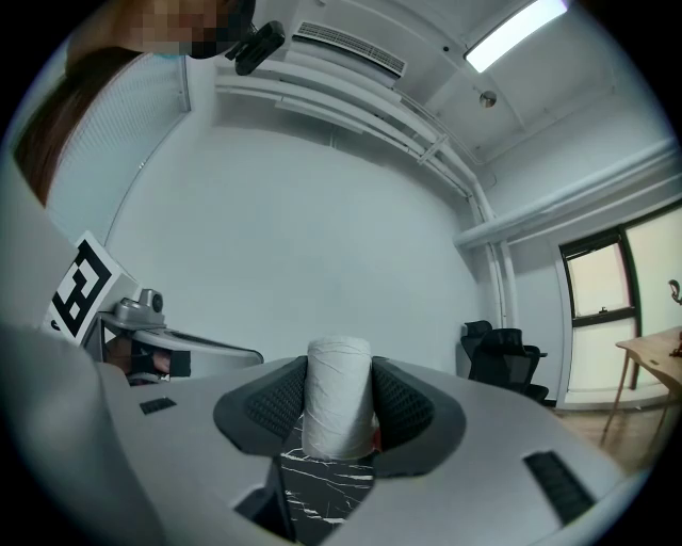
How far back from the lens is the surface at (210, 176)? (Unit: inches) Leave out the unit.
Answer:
29.5
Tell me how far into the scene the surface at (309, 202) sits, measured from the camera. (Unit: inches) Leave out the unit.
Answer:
39.7
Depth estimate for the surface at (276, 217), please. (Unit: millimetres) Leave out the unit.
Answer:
893
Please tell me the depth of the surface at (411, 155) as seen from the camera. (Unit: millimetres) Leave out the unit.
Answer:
1335
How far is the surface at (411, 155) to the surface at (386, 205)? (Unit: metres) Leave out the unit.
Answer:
0.688
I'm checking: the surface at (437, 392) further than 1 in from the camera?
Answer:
Yes
